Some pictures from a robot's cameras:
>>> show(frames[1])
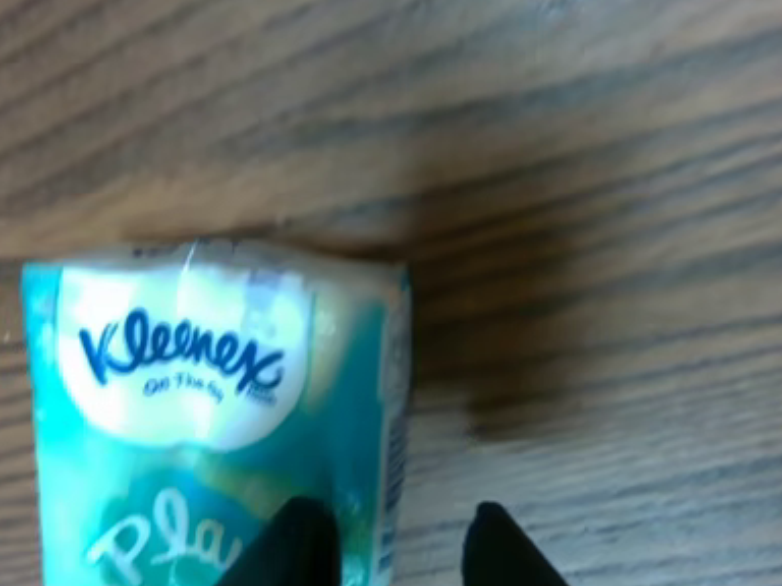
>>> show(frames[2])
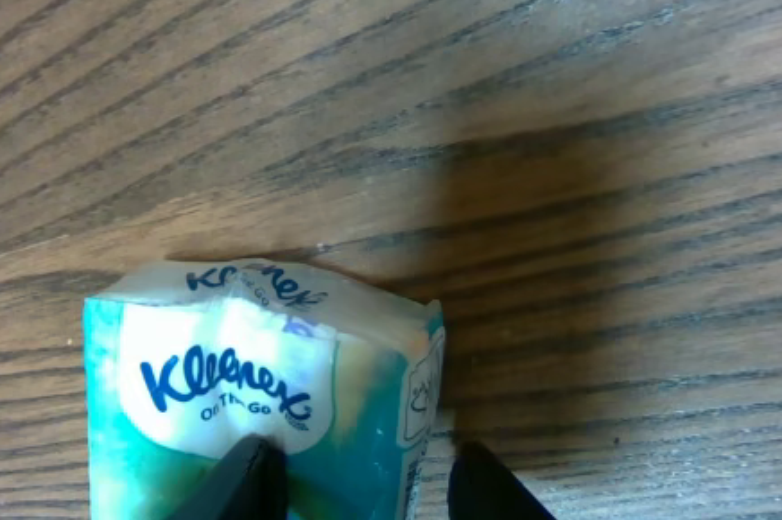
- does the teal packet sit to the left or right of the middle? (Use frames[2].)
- Left.
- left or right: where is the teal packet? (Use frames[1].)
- Left.
